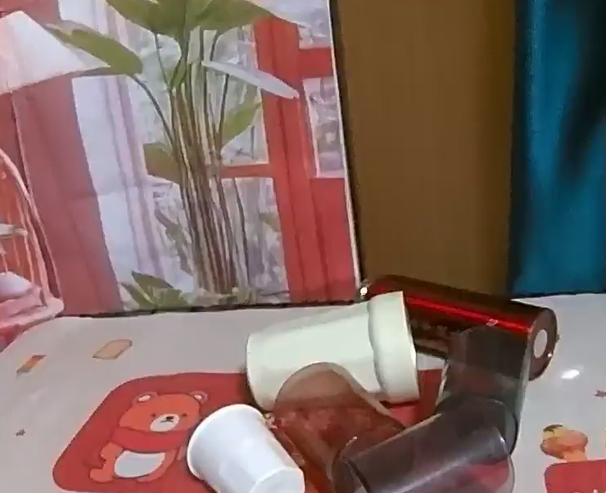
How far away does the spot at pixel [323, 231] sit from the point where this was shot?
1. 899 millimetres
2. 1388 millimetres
1. 899 millimetres
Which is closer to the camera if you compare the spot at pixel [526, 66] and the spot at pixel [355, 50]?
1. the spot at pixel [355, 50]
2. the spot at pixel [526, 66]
2. the spot at pixel [526, 66]
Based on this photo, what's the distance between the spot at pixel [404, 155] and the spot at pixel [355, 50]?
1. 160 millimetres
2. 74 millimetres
1. 160 millimetres
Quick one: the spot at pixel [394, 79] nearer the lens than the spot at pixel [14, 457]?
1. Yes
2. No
2. No
